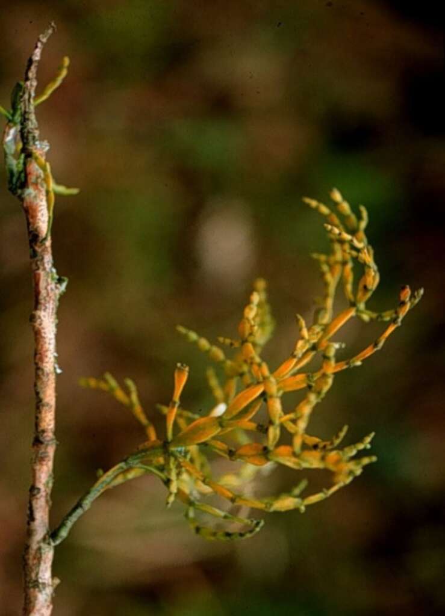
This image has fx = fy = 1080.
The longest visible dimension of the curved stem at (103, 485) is 0.9 in.
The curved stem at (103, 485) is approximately 0.1 in in width.
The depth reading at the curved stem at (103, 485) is 7.2 in.
